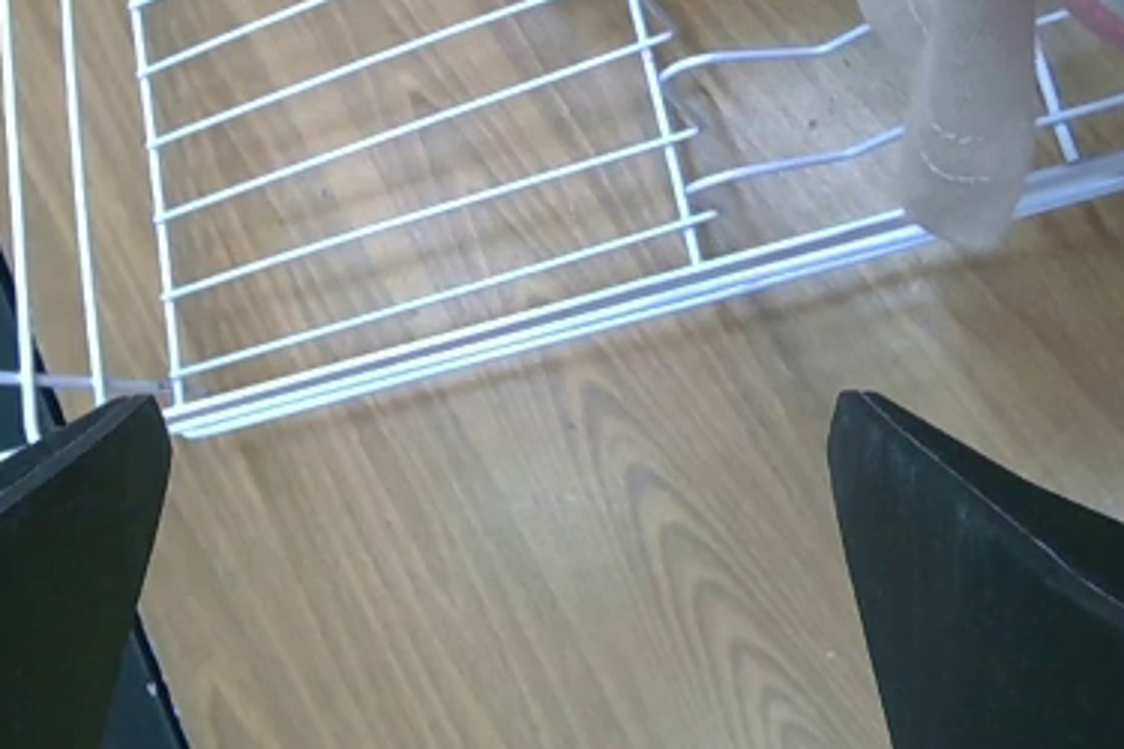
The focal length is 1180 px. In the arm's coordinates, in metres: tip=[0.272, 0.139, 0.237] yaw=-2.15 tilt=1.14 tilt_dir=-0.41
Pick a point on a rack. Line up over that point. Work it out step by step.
Rack: pixel (508, 94)
Going straight down, the gripper lands at: (775, 498)
Error right in the picture ~ -0.083 m
Error up in the picture ~ 0.139 m
Picture right, in the arm's axes = (cos(yaw), sin(yaw)) = (cos(-2.15), sin(-2.15)) = (-0.547, -0.837)
Picture up, in the arm's axes = (-sin(yaw), cos(yaw)) = (0.837, -0.547)
Move = error right * picture right + error up * picture up = -0.083 * (-0.547, -0.837) + 0.139 * (0.837, -0.547) = (0.162, -0.007) m
Goal = tip + move = (0.272, 0.139) + (0.162, -0.007) = (0.434, 0.132) m
Length of the move = sqrt(0.162**2 + (-0.007)**2) = 0.162 m
Lined up before moving (within 0.02 m)? 0.162 >= 0.02, so no
